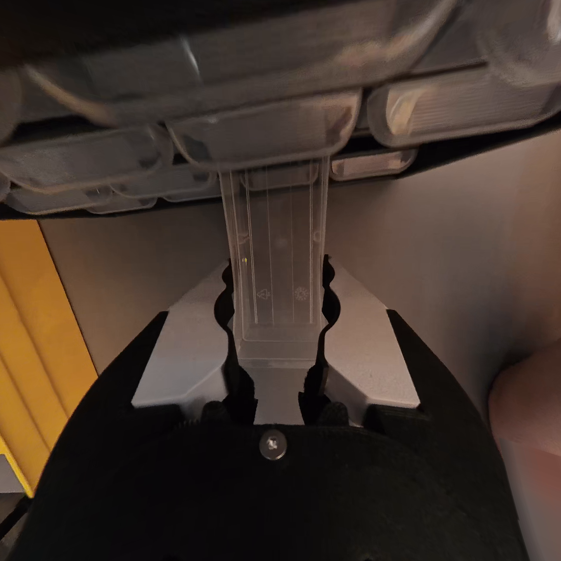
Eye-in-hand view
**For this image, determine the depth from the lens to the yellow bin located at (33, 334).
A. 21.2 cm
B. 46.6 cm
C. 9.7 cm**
A. 21.2 cm

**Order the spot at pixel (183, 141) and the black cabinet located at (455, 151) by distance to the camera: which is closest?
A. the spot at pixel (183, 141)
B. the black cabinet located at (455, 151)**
A. the spot at pixel (183, 141)

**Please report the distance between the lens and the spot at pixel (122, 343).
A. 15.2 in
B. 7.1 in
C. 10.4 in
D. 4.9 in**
C. 10.4 in

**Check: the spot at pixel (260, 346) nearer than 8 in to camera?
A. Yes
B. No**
A. Yes

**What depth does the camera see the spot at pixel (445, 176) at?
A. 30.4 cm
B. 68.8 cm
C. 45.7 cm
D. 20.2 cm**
D. 20.2 cm

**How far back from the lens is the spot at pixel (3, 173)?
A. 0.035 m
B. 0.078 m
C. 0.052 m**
B. 0.078 m

